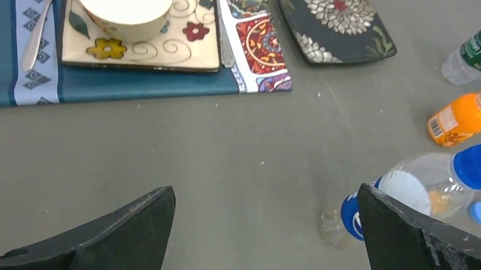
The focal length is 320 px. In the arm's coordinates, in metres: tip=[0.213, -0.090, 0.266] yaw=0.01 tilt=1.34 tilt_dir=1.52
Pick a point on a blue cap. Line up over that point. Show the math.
Blue cap: at (477, 171)
Where the gripper would land: (208, 263)
Error right in the image ≈ 0.159 m
Error up in the image ≈ 0.037 m
Image right, in the arm's axes = (cos(yaw), sin(yaw)) = (cos(0.01), sin(0.01)) = (1.000, 0.010)
Image up, in the arm's axes = (-sin(yaw), cos(yaw)) = (-0.010, 1.000)
Move = error right × image right + error up × image up = 0.159 × (1.000, 0.010) + 0.037 × (-0.010, 1.000) = (0.159, 0.039) m
Target = tip + move = (0.213, -0.090) + (0.159, 0.039) = (0.372, -0.051) m
Length of the move = √(0.159² + 0.039²) = 0.164 m
Lined up before the move (within 0.02 m)? 0.164 ≥ 0.02, so no
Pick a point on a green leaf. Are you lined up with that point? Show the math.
Green leaf: at (77, 22)
Where the gripper would land: (208, 263)
Error right in the image ≈ -0.207 m
Error up in the image ≈ 0.302 m
Image right, in the arm's axes = (cos(yaw), sin(yaw)) = (cos(0.01), sin(0.01)) = (1.000, 0.010)
Image up, in the arm's axes = (-sin(yaw), cos(yaw)) = (-0.010, 1.000)
Move = error right × image right + error up × image up = -0.207 × (1.000, 0.010) + 0.302 × (-0.010, 1.000) = (-0.210, 0.300) m
Target = tip + move = (0.213, -0.090) + (-0.210, 0.300) = (0.003, 0.210) m
Length of the move = √((-0.210)² + 0.300²) = 0.366 m
Lined up (within 0.02 m)? 0.366 ≥ 0.02, so no
